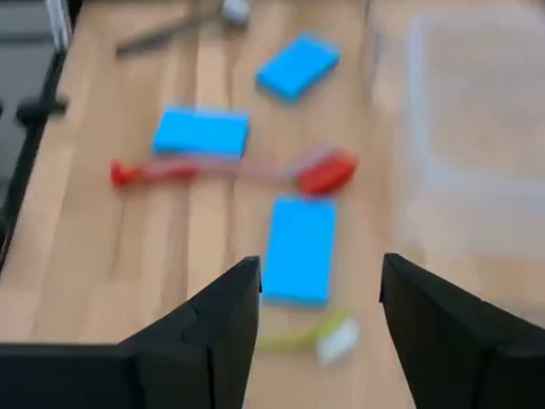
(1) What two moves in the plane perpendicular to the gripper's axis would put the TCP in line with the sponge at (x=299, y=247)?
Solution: Go 0.5 cm to the right and 10.6 cm down.
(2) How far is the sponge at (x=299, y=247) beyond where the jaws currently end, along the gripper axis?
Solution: Still 22.4 cm.
